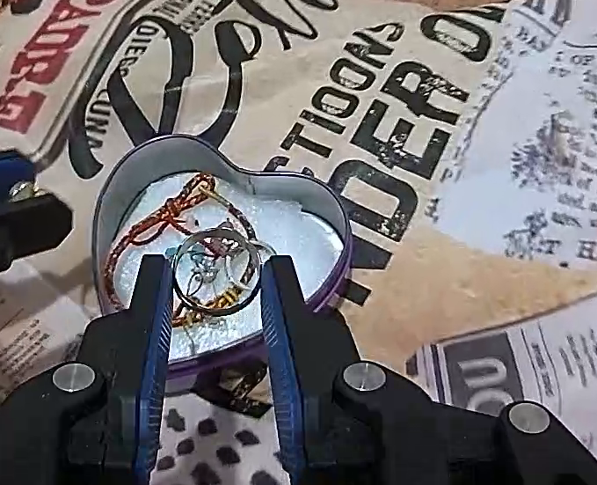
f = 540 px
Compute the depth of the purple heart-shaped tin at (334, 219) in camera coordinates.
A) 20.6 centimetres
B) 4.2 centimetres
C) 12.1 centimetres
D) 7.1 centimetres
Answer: A
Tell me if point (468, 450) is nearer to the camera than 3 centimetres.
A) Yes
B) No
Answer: B
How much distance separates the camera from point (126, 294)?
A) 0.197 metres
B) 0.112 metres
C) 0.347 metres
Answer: A
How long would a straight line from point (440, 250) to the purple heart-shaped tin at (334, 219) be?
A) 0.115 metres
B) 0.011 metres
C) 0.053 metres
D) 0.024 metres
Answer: C
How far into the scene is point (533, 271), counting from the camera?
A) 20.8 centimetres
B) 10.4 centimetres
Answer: A
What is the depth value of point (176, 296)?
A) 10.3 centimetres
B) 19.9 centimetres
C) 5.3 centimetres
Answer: B
